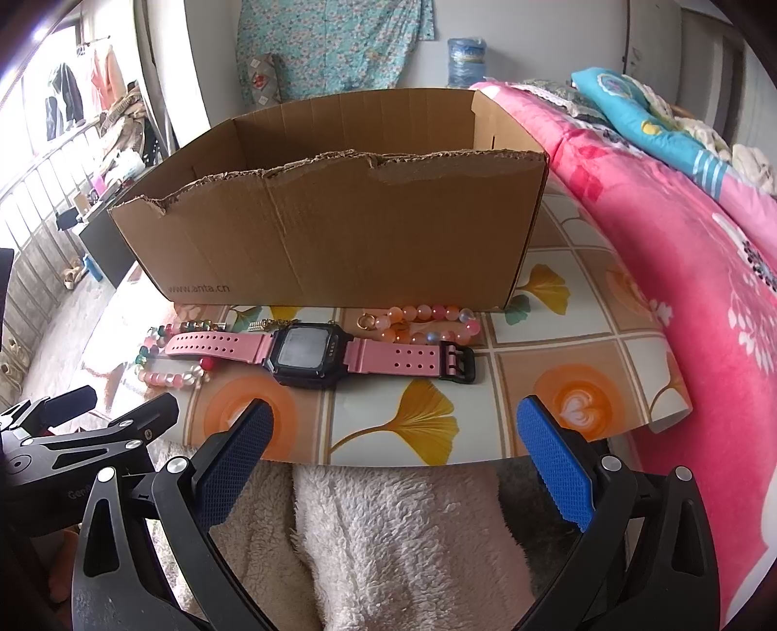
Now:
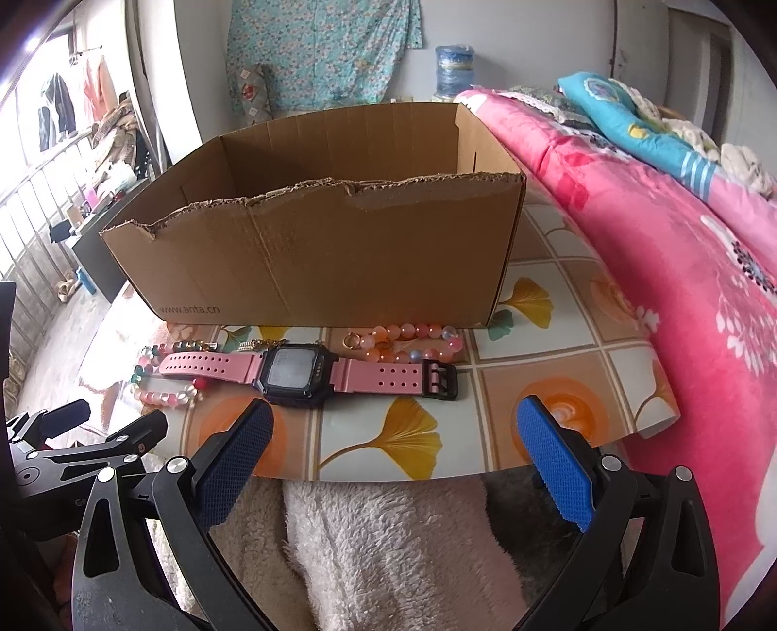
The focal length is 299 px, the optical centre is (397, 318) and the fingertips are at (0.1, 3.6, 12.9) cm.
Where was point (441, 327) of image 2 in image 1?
[458, 310]
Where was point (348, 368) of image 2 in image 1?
[363, 348]
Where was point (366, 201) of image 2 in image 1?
[389, 174]
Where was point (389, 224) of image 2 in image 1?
[411, 199]
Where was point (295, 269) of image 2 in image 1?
[311, 245]
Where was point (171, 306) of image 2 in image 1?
[179, 285]
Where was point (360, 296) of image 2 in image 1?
[377, 275]
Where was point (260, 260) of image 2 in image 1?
[275, 236]
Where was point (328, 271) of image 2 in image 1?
[345, 247]
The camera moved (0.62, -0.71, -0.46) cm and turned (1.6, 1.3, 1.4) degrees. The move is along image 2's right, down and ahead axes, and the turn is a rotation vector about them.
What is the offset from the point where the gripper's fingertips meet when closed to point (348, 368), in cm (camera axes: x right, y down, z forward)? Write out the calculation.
Match in image 1: (363, 348)
Lens distortion: small
Without the rotation = (363, 348) rotated by (-1.6, -1.3, -1.4) degrees = (357, 357)
Shift in y = 357 - 368 = -11 px
Pixels from centre = 357 - 318 = 39 px
Depth = (focal length × move down - pixels from centre × move ahead) / shift = (299 × (-0.71) - 39 × (-0.46)) / (-11) = (-212.29 - (-17.94)) / (-11) = -194.35 / (-11) = 17.7 cm
Right of the camera = (x - centre x) × depth / focal length = (348 - 397) × 17.7 / 299 = -2.9 cm
Down from the camera = (y - centre y) × depth / focal length = (368 - 318) × 17.7 / 299 = 3.0 cm
Offset = (right, down, depth) - fingertips = (-2.9, 3.0, 17.7) - (0.1, 3.6, 12.9) = (-3.0, -0.6, 4.8) cm
Between the fingers? no
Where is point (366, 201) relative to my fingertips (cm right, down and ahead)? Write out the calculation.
Match in image 1: (389, 174)
Lens distortion: too large to triangulate
Estimated depth ≈ 12.8 cm
Right of the camera ≈ -1.4 cm
Down from the camera ≈ -5.3 cm
Offset = (right, down, depth) - fingertips = (-1.4, -5.3, 12.8) - (0.1, 3.6, 12.9) = (-1.5, -8.9, -0.1) cm
Between the fingers? no
